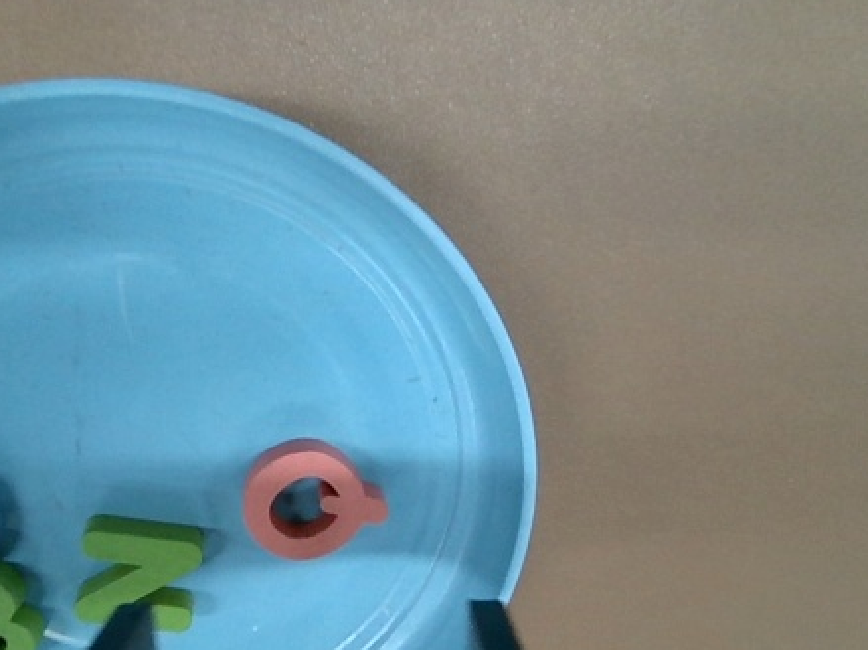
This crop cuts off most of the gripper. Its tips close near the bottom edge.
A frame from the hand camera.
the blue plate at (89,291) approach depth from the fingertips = 3.1 centimeters.
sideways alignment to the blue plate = Left by 5.5 centimeters.
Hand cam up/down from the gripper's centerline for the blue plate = Up.
